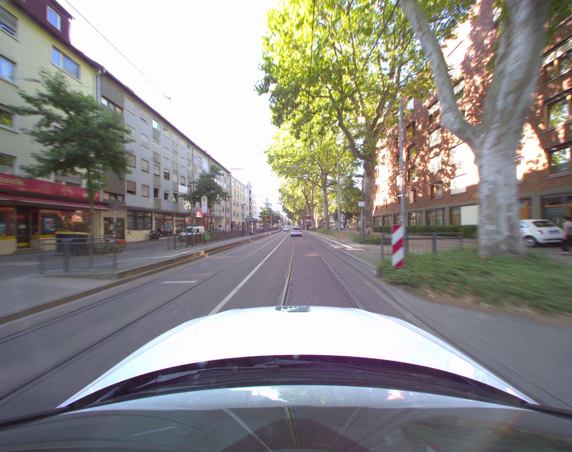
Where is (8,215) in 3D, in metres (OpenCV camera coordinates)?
(-19.45, -0.62, 14.77)

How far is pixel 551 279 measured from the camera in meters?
3.74

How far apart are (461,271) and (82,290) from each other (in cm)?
832

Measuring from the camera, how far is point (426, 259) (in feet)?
17.6

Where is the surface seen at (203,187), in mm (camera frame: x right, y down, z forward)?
(-11527, -4846, 28428)

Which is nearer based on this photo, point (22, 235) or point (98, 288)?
point (98, 288)

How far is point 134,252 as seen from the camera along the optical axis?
45.0ft

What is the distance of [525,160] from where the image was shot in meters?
15.2

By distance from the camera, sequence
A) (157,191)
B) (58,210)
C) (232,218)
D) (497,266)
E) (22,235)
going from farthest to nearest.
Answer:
(232,218)
(157,191)
(58,210)
(22,235)
(497,266)

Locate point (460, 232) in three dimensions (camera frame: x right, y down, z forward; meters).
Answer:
(4.68, 0.20, 5.89)

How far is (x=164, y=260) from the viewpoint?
805 centimetres

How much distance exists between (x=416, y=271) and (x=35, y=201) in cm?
1961

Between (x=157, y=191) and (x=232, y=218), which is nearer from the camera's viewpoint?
(x=157, y=191)

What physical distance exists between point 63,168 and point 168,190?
1639 centimetres

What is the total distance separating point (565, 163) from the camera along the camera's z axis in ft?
43.6

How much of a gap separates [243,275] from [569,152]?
19.9m

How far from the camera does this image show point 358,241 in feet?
47.6

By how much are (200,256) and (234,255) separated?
1.91m

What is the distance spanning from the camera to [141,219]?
2507 cm

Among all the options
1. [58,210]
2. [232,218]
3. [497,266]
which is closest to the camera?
[497,266]

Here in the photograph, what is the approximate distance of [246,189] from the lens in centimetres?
7250

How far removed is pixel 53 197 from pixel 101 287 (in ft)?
46.8
